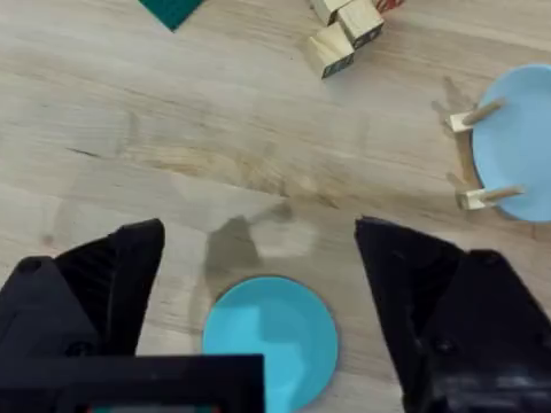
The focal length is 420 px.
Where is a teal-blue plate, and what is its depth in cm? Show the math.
Location: (270, 333)
Endpoints: (225, 291), (326, 386)
Apparent size = √((326 − 225)² + (386 − 291)²) = 139 px
Physical size ≈ 11.5 cm
Depth = focal length × physical size ÷ apparent size = 420 × 11.5 ÷ 139 = 34.7 cm
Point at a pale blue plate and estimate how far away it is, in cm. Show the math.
Location: (534, 140)
Endpoints: (538, 64), (538, 221)
Apparent size = 221 − 64 = 157 px
Physical size ≈ 11.0 cm
Depth = focal length × physical size ÷ apparent size = 420 × 11.0 ÷ 157 = 29.4 cm
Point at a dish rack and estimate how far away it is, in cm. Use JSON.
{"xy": [476, 115], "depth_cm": 33.9}
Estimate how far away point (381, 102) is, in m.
0.38
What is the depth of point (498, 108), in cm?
32.5
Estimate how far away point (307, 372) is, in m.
0.36
